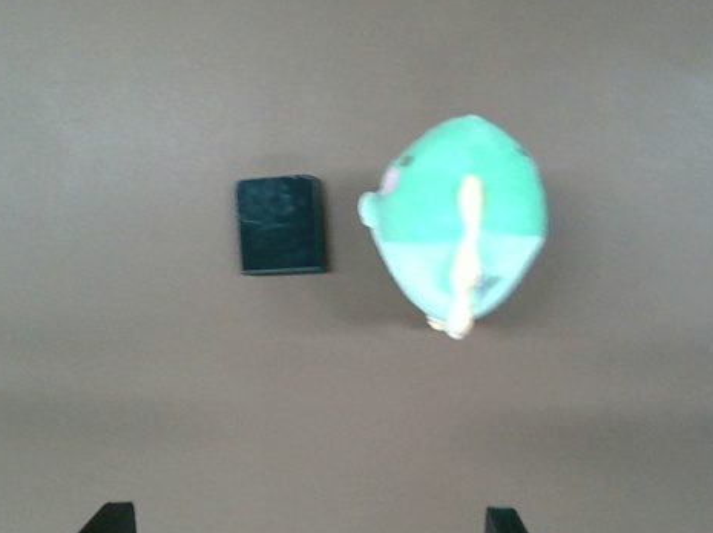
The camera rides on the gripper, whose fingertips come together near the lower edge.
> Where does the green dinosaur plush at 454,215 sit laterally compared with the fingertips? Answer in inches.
right 2.8 inches
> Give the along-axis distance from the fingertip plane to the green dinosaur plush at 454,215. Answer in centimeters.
19.0 centimeters
